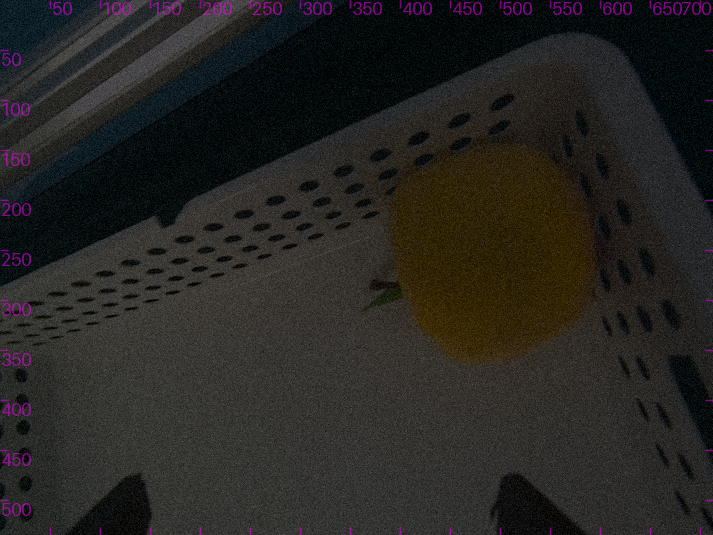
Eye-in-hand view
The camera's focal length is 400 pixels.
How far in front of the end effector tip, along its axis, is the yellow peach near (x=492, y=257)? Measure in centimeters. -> 5.9 cm
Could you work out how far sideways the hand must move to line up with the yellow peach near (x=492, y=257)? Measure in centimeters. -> right 5.7 cm
